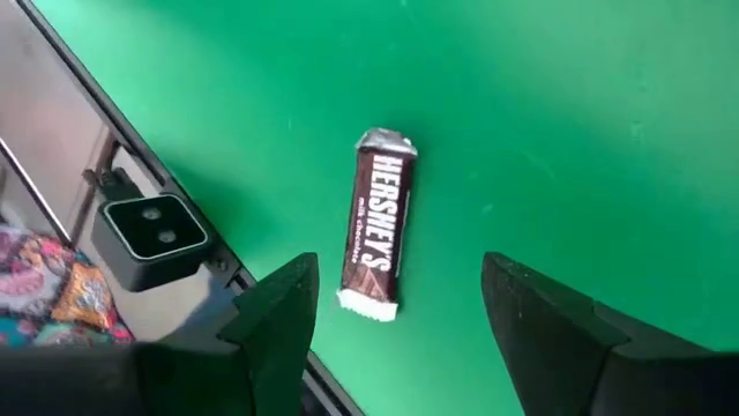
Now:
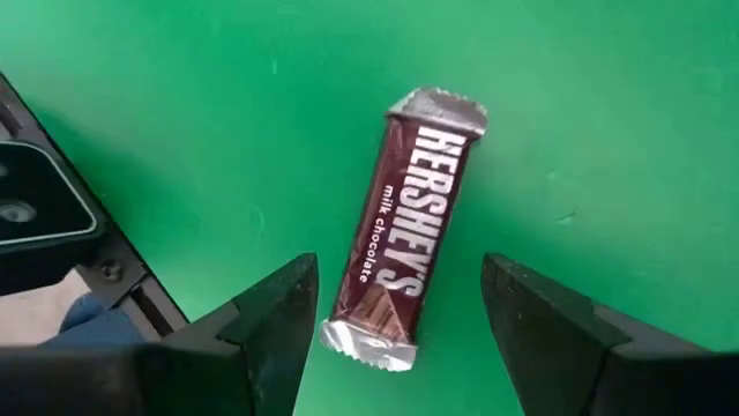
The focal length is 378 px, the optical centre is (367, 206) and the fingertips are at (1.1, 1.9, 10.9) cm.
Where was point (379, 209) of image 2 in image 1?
[357, 214]
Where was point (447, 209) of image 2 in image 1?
[398, 210]
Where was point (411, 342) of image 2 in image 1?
[392, 301]
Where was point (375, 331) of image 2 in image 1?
[366, 294]
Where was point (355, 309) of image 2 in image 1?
[352, 280]
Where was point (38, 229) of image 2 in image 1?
[177, 245]
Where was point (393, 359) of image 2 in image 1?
[381, 313]
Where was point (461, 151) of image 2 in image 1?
[401, 170]
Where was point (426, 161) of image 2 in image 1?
[381, 178]
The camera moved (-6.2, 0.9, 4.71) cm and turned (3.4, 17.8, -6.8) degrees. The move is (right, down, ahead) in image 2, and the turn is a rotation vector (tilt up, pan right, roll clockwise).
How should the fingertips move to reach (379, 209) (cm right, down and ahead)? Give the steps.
Same point in image 1: (357, 214)
Lens distortion: small
Without the rotation = (357, 214) rotated by (-3.4, -17.8, 6.8) degrees = (232, 229)
Disparity in x = 232 - 379 = -147 px
Pixels from centre = 232 - 367 = -135 px
Depth = (focal length × move right - pixels from centre × move ahead) / disparity = (378 × (-6.2) - (-135) × 4.71) / (-147) = (-2343.6 - (-635.85)) / (-147) = -1707.75 / (-147) = 11.6 cm
Right of the camera = (x - centre x) × depth / focal length = (379 - 367) × 11.6 / 378 = 0.4 cm
Down from the camera = (y - centre y) × depth / focal length = (209 - 206) × 11.6 / 378 = 0.1 cm
Offset = (right, down, depth) - fingertips = (0.4, 0.1, 11.6) - (1.1, 1.9, 10.9) = (-0.7, -1.8, 0.7) cm
Would closing now pinch that exact spot? maybe
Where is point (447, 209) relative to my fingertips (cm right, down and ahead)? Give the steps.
Same point in image 1: (398, 210)
Lens distortion: small
Without the rotation = (398, 210) rotated by (-3.4, -17.8, 6.8) degrees = (277, 230)
Disparity in x = 277 - 447 = -170 px
Pixels from centre = 277 - 367 = -90 px
Depth = (focal length × move right - pixels from centre × move ahead) / disparity = (378 × (-6.2) - (-90) × 4.71) / (-170) = (-2343.6 - (-423.9)) / (-170) = -1919.7 / (-170) = 11.3 cm
Right of the camera = (x - centre x) × depth / focal length = (447 - 367) × 11.3 / 378 = 2.4 cm
Down from the camera = (y - centre y) × depth / focal length = (209 - 206) × 11.3 / 378 = 0.1 cm
Offset = (right, down, depth) - fingertips = (2.4, 0.1, 11.3) - (1.1, 1.9, 10.9) = (1.3, -1.8, 0.4) cm
Would closing now pinch that exact spot? maybe
